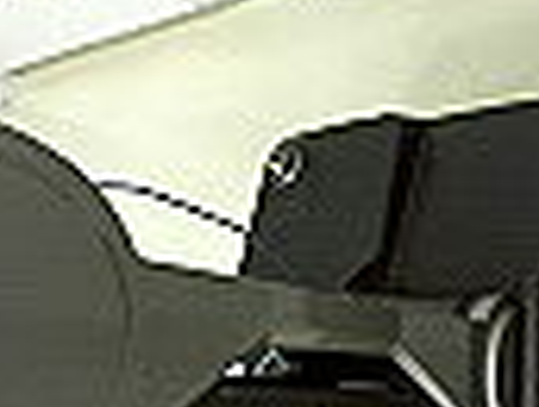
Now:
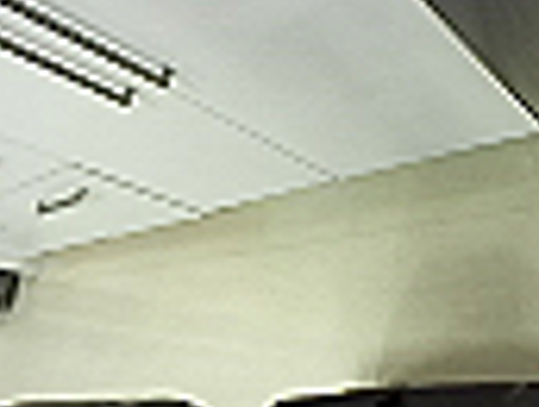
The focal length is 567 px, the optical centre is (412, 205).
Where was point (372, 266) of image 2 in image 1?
[386, 49]
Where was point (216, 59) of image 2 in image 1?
out of view
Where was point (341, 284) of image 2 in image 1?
[349, 71]
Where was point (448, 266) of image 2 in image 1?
[472, 40]
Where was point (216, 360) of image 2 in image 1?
[208, 159]
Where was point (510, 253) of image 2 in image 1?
out of view
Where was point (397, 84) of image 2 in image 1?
out of view
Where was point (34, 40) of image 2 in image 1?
out of view
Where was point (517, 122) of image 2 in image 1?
out of view
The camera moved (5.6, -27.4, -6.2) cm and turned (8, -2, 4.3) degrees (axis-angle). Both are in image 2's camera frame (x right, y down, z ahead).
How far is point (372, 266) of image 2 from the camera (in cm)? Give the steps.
Same point in image 1: (386, 49)
Lens distortion: small
With the camera's turn undone = (386, 49) rotated by (-8, 2, -4.3) degrees = (398, 133)
Parallax in y = 133 − 266 = -133 px
Pixels from centre = 133 − 205 = -72 px
Depth = (focal length × move down − pixels from centre × move ahead) ÷ parallax = (567 × (-27.4) − (-72) × (-6.2)) ÷ (-133) = (-15535.8 − 446.4) ÷ (-133) = -15982.2 ÷ (-133) = 120.2 cm
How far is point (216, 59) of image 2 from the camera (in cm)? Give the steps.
Same point in image 1: out of view, so can't triangulate
Depth ≈ 81.7 cm
